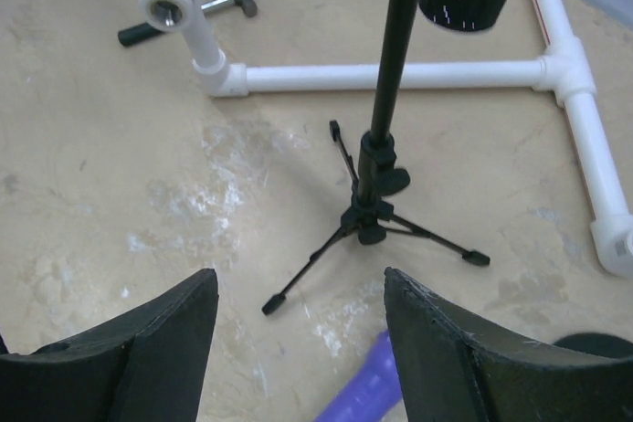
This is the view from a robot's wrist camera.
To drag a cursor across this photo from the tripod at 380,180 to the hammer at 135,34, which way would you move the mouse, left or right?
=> left
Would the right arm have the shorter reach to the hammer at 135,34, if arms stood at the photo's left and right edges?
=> no
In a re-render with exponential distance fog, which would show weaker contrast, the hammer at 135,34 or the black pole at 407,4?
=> the hammer
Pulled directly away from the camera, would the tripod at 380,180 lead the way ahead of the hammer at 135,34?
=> no
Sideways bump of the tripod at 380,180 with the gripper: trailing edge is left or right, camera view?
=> left
